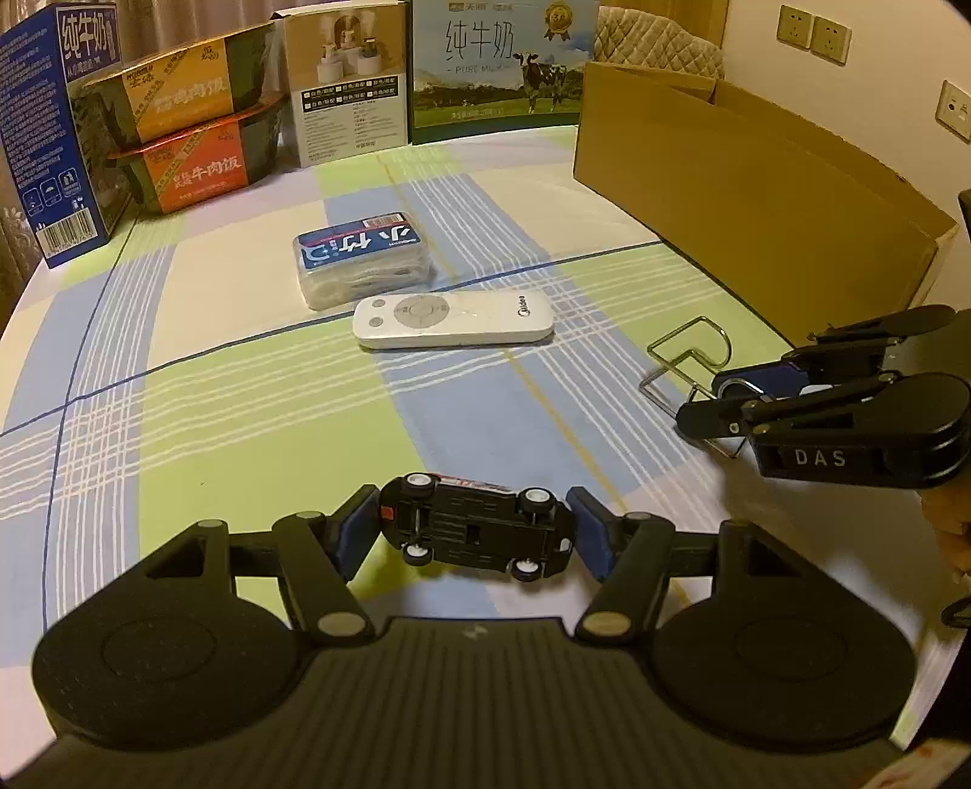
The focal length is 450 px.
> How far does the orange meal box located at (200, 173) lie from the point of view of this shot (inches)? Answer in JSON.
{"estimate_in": 14.0}
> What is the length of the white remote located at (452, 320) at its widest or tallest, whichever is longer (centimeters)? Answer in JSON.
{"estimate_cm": 11.6}
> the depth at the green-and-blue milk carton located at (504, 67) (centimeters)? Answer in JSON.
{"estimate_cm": 44.9}
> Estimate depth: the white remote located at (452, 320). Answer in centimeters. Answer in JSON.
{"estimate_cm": 25.1}
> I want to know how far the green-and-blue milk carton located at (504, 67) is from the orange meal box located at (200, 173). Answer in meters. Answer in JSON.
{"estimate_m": 0.365}
